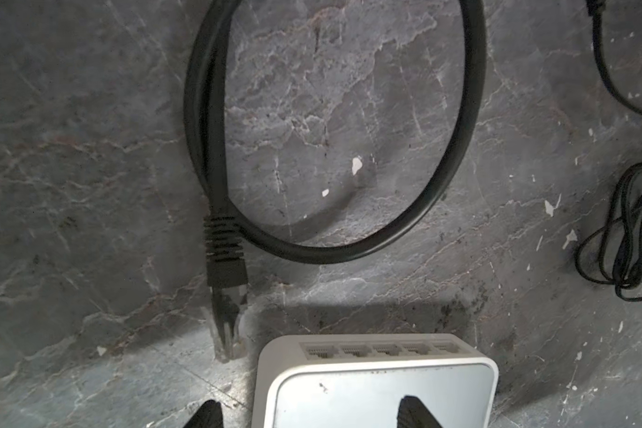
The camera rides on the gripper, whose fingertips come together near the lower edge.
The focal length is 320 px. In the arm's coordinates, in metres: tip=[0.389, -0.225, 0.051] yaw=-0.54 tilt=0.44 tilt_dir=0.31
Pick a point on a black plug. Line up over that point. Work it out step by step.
Black plug: pixel (594, 9)
Going straight down, the gripper lands at: (293, 390)
Error right in the picture ≈ 0.142 m
Error up in the picture ≈ 0.139 m
Picture right, in the arm's axes = (cos(yaw), sin(yaw)) = (cos(-0.54), sin(-0.54)) = (0.858, -0.514)
Picture up, in the arm's axes = (-sin(yaw), cos(yaw)) = (0.514, 0.858)
Move = error right * picture right + error up * picture up = 0.142 * (0.858, -0.514) + 0.139 * (0.514, 0.858) = (0.193, 0.046) m
Target = tip + move = (0.389, -0.225) + (0.193, 0.046) = (0.582, -0.179) m
Distance to move = sqrt(0.193^2 + 0.046^2) = 0.198 m
Already lined up (within 0.02 m)? 0.198 >= 0.02, so no
